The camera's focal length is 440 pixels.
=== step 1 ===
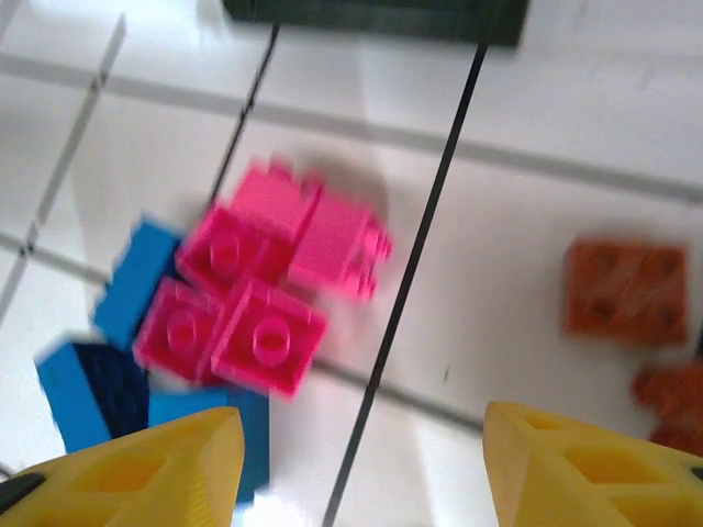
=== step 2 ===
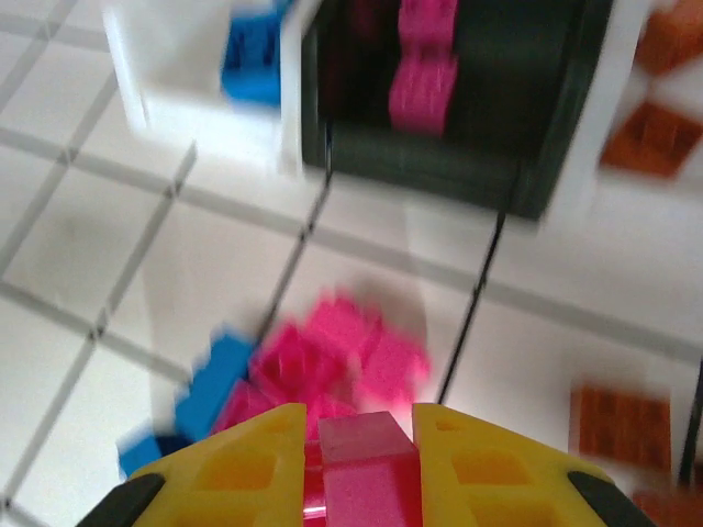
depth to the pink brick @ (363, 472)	8.0 centimeters
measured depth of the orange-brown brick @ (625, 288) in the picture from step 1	12.9 centimeters
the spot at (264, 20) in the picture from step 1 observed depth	17.6 centimeters
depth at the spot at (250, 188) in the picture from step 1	16.2 centimeters
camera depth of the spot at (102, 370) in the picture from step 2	24.9 centimeters
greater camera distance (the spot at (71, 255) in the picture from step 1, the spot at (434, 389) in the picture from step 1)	the spot at (71, 255) in the picture from step 1
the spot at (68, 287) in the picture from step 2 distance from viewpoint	27.4 centimeters
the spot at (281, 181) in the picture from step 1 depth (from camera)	15.9 centimeters
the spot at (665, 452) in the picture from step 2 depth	16.2 centimeters
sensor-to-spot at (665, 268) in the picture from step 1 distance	12.8 centimeters
